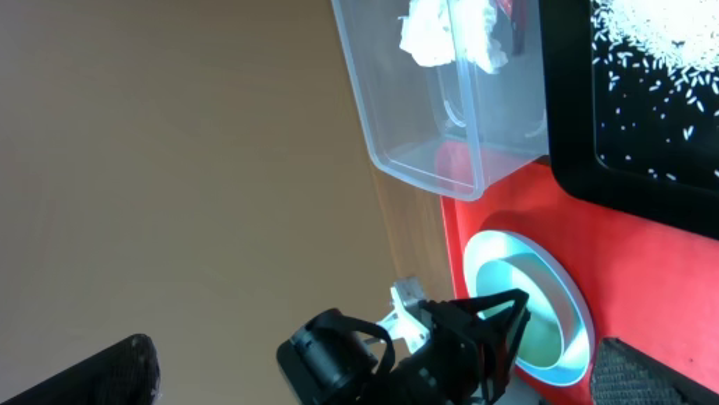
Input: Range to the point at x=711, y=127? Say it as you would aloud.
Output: Twenty-seven centimetres
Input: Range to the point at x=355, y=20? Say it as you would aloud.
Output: Forty-four centimetres
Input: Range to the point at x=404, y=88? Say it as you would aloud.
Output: Forty-eight centimetres
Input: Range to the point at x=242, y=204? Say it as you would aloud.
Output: Sixty-eight centimetres
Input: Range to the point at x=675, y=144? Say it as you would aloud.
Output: Thirty centimetres
